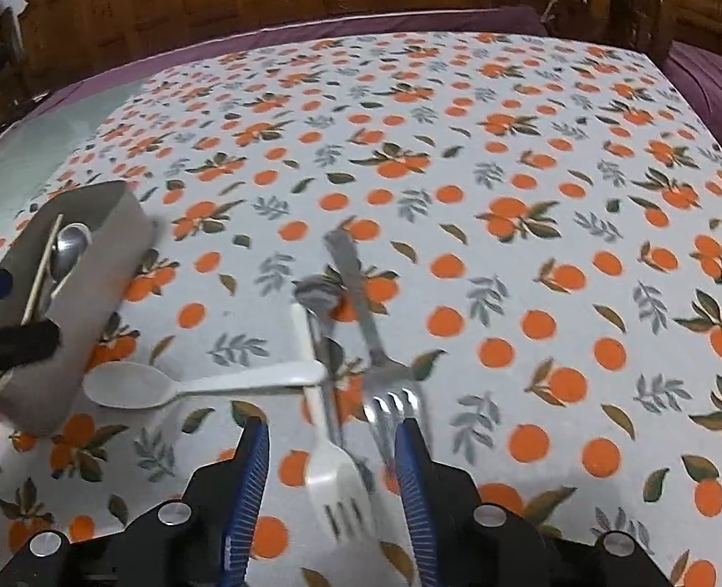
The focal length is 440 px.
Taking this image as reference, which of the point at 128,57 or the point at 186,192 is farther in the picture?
the point at 128,57

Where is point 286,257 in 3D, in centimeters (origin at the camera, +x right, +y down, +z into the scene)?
(-5.2, -2.5, 30.0)

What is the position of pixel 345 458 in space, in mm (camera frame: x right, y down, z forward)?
(-6, 72, 183)

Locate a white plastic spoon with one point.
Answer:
(136,386)

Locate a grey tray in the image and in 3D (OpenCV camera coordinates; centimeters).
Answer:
[121, 228], at (-18.2, -5.2, 29.7)

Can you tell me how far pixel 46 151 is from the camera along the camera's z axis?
0.597 m

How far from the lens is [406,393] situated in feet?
0.671

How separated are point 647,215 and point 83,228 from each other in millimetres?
466

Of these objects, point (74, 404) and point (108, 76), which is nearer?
point (74, 404)

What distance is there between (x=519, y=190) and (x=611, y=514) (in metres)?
0.234

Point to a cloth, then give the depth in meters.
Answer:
(548, 164), 0.330 meters

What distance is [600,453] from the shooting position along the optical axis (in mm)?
183

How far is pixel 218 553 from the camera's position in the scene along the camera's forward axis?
0.210 feet

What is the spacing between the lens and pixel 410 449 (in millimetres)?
107

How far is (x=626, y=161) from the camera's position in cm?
32.5

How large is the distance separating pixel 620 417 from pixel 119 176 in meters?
0.522

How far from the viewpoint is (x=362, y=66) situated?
515mm

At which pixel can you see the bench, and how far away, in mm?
(85,87), 1276 mm

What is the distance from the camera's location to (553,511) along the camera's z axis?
0.170 metres

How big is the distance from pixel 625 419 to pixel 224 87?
0.605 meters

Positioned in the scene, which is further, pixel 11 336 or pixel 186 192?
pixel 186 192
